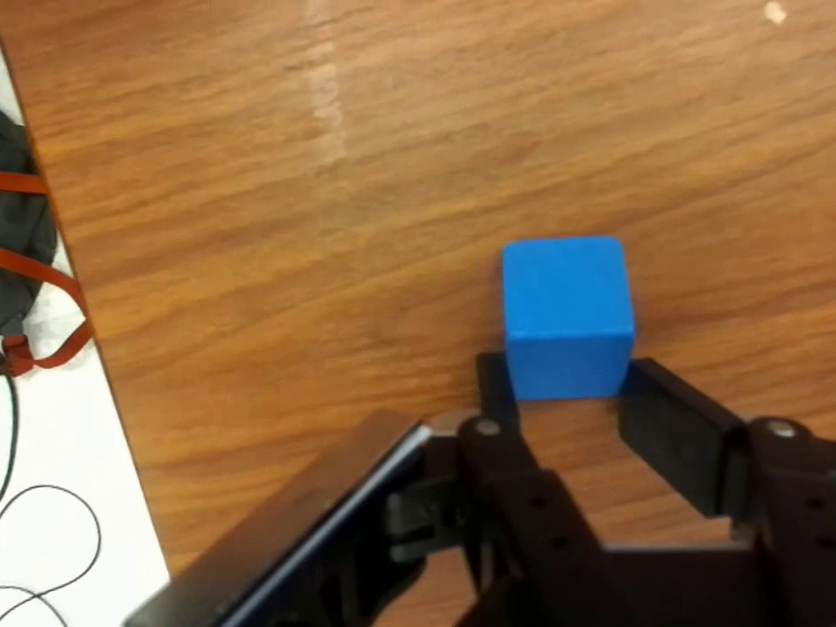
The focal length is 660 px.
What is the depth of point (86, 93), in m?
0.163
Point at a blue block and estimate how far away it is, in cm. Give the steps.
Position in the image: (568, 307)
Edge pixels: (565, 238), (572, 399)
Span in the image = sqrt((572 - 565)^2 + (399 - 238)^2) = 161 px
Physical span ≈ 3.8 cm
Distance from the camera = focal length * physical span / span in the image = 660 * 3.8 / 161 = 15.6 cm
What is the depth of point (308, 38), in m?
0.159
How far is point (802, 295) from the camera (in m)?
0.165
